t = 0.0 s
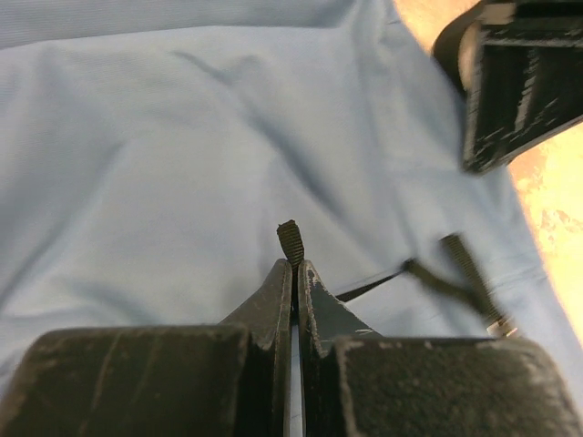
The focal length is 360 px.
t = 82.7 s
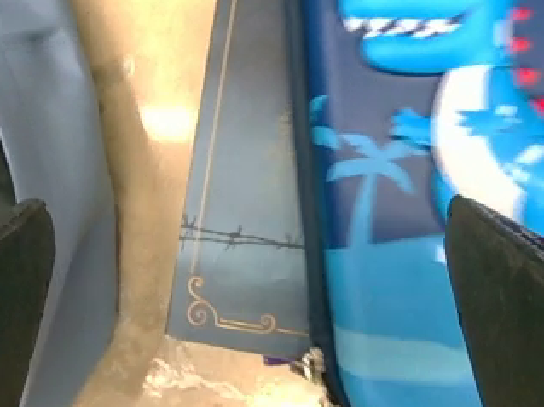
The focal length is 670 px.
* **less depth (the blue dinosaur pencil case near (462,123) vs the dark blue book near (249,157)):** the blue dinosaur pencil case
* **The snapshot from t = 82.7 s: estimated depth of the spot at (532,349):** 4.2 in
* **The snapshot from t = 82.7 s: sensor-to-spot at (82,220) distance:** 11.2 in
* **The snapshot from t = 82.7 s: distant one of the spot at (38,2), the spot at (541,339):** the spot at (38,2)
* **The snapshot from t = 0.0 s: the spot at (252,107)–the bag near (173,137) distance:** 1.7 in
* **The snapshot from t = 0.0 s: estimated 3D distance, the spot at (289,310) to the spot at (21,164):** 5.7 in
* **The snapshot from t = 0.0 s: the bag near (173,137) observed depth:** 7.0 in
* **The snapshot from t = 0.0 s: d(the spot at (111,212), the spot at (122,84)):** 2.5 in
